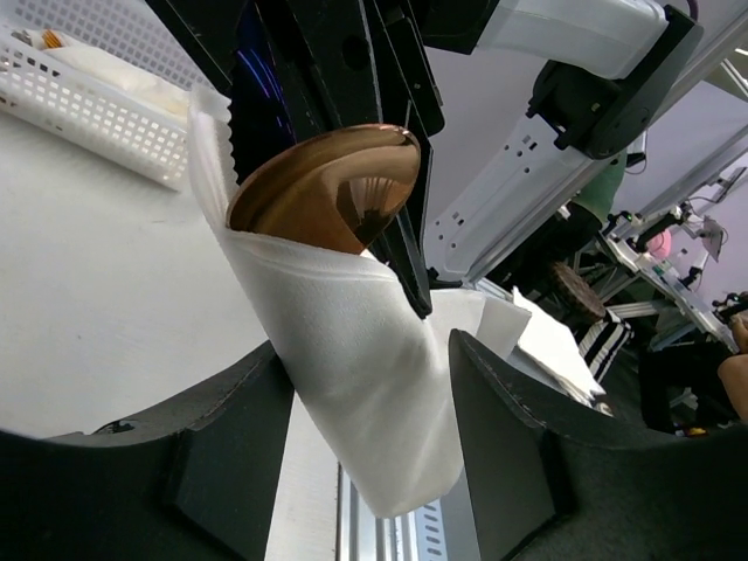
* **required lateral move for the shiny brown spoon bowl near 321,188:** left
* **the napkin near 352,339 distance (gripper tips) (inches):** 1.0
